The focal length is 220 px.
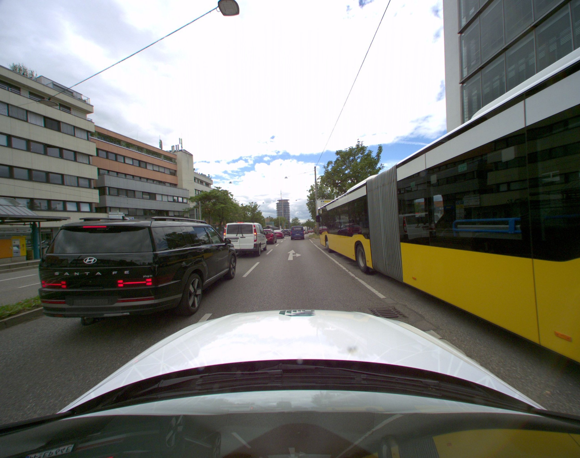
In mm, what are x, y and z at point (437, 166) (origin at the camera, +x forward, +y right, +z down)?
(3388, 2236, -944)

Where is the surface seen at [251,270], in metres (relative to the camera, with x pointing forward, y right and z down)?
(8.15, -1.58, 1.58)

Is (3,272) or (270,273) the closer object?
(270,273)

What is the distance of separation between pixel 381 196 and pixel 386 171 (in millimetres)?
630

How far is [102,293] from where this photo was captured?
2.75 meters

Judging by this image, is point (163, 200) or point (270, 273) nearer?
point (270, 273)

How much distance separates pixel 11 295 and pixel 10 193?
34.4m

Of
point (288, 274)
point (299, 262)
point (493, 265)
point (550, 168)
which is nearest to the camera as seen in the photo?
point (493, 265)

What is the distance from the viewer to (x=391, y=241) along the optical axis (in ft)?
16.5

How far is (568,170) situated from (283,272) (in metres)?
6.86

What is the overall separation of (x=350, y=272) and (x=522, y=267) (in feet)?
16.6

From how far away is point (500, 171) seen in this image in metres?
4.40

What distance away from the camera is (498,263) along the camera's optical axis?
97.5 inches

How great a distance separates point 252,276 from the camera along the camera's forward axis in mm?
7044

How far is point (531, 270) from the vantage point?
2162 millimetres

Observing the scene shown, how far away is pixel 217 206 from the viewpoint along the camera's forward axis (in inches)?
1913

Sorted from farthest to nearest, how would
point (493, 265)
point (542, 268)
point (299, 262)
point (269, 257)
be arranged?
point (269, 257) → point (299, 262) → point (493, 265) → point (542, 268)

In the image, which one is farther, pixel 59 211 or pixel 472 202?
pixel 59 211

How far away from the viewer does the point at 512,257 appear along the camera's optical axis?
2319 millimetres

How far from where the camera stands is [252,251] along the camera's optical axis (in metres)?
11.2

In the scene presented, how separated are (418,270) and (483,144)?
228cm

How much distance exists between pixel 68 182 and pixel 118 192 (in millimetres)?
11240

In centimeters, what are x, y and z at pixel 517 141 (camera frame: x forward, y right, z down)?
(222, 228, -87)
